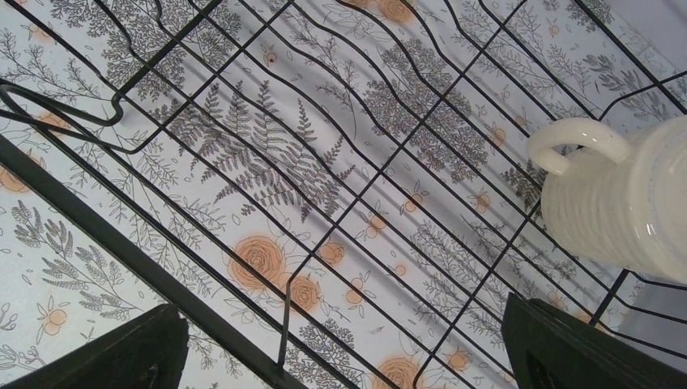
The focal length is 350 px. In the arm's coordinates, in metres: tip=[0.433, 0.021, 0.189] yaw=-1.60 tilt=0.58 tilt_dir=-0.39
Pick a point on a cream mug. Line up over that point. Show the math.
Cream mug: pixel (614, 190)
Where the gripper would land: (306, 266)
Error right in the image ≈ 0.179 m
Error up in the image ≈ 0.047 m
Image right, in the arm's axes = (cos(yaw), sin(yaw)) = (cos(-1.60), sin(-1.60)) = (-0.029, -1.000)
Image up, in the arm's axes = (-sin(yaw), cos(yaw)) = (1.000, -0.029)
Move = error right * image right + error up * image up = 0.179 * (-0.029, -1.000) + 0.047 * (1.000, -0.029) = (0.042, -0.180) m
Goal = tip + move = (0.433, 0.021) + (0.042, -0.180) = (0.475, -0.159) m
Length of the move = sqrt(0.042^2 + (-0.180)^2) = 0.185 m
Lined up before the move (within 0.02 m)? 0.185 >= 0.02, so no
